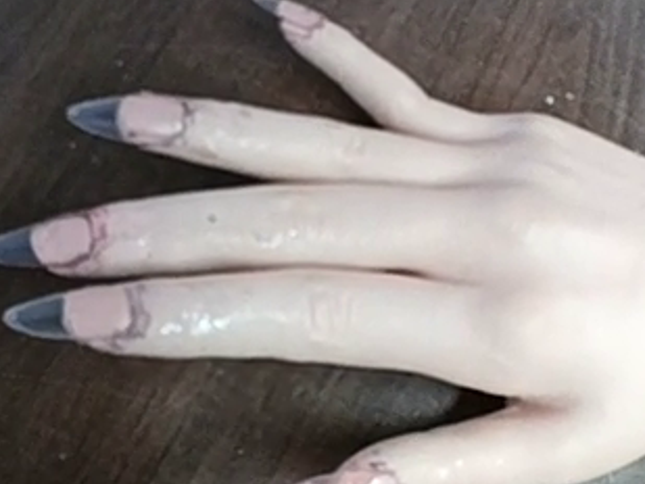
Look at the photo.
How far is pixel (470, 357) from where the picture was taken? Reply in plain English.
That's 5.3 in.
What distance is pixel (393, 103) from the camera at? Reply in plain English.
I'd say 6.3 in.
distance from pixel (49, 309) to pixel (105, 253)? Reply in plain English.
They're about 0.7 in apart.
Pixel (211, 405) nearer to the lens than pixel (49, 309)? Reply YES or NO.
NO
